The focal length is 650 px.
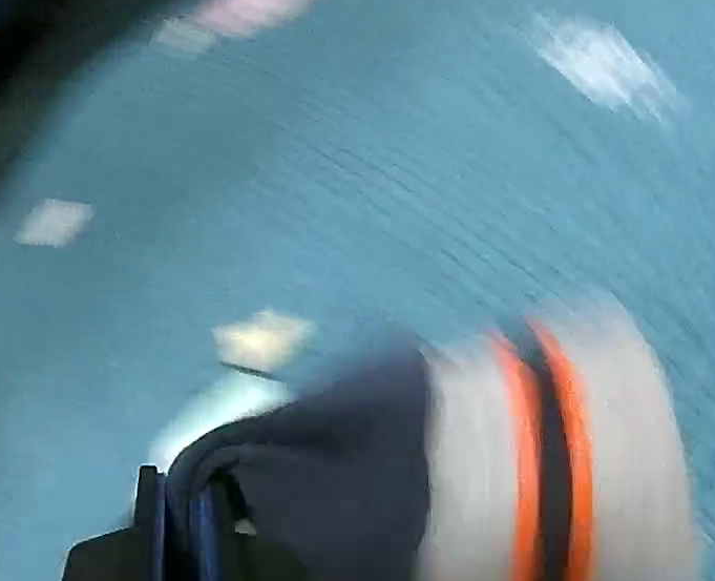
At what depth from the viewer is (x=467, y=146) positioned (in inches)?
13.12

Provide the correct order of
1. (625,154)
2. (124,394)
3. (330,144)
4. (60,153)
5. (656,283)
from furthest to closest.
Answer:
(60,153)
(330,144)
(124,394)
(625,154)
(656,283)

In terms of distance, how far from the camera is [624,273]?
0.822 ft

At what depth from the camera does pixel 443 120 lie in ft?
1.160

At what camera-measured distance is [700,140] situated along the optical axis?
27.2cm

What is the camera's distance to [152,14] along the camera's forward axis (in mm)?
654

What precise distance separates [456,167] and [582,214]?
77mm

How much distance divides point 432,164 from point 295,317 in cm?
10.8

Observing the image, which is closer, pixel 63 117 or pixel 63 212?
pixel 63 212

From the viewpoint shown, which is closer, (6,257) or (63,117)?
(6,257)

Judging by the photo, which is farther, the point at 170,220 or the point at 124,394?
the point at 170,220

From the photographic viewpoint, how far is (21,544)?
287 millimetres

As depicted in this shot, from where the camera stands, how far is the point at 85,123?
56.7cm

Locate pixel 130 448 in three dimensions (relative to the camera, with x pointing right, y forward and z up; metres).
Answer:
(-0.111, 0.302, -0.079)

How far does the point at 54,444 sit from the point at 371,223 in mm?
212

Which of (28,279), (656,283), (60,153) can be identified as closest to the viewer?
(656,283)

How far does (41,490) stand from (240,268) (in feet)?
0.541

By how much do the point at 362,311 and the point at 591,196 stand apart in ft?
0.391

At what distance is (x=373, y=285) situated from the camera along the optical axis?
305mm

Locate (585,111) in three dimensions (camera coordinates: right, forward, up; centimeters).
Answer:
(12.1, 31.1, 9.0)

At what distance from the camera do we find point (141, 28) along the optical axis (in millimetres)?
646

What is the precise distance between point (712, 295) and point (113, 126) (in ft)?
1.612

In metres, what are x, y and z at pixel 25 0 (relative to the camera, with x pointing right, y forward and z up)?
(-0.257, 0.446, 0.248)
